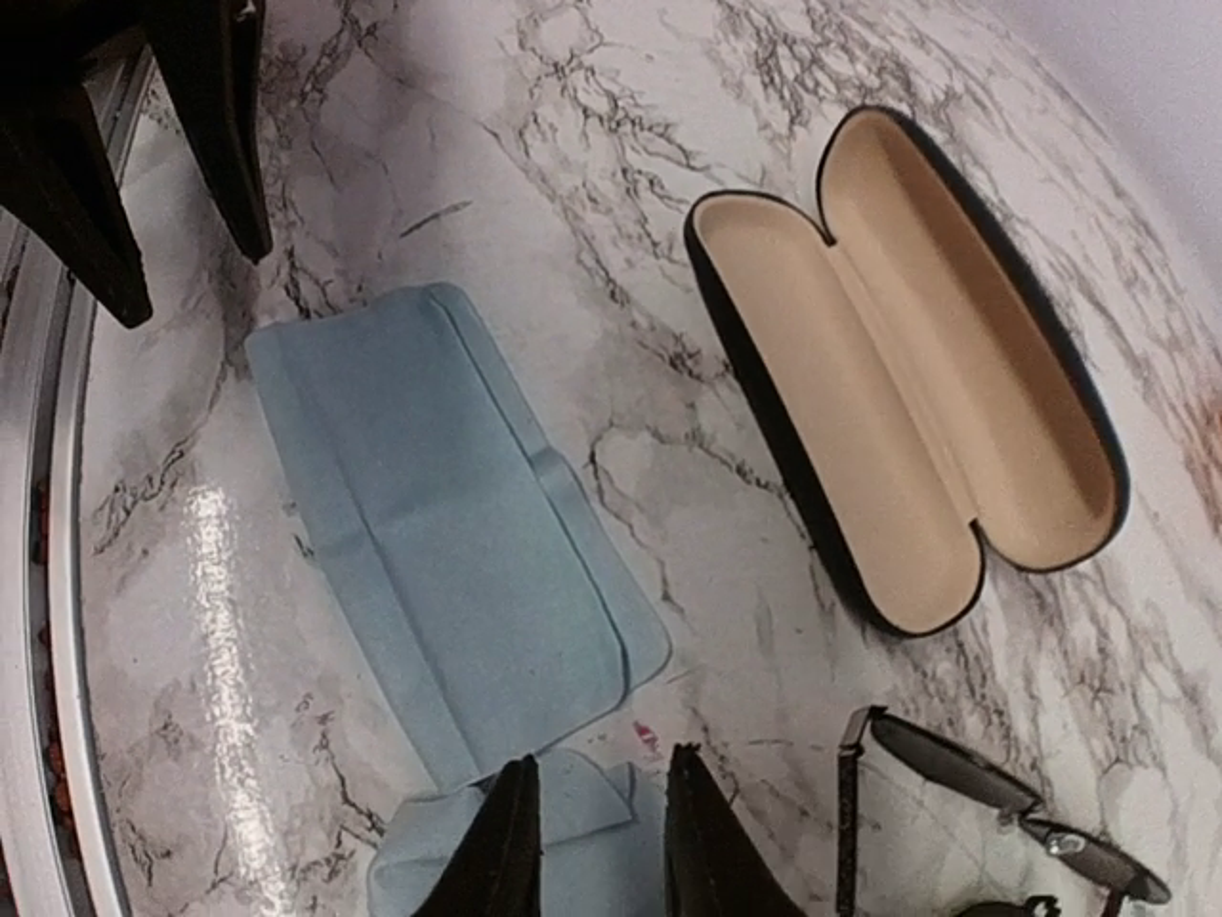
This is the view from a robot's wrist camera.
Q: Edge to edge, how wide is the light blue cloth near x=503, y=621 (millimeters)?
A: 71 mm
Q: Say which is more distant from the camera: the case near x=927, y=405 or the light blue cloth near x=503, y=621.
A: The case
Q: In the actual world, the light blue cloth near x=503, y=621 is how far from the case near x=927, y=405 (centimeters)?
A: 15.0 cm
